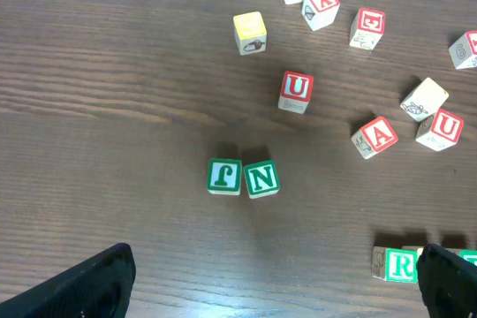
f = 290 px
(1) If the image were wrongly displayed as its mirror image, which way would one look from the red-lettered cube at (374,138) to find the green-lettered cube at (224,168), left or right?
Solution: right
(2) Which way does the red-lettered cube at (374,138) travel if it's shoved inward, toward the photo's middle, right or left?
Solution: left
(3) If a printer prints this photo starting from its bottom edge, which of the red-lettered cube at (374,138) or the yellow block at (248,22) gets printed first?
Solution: the red-lettered cube
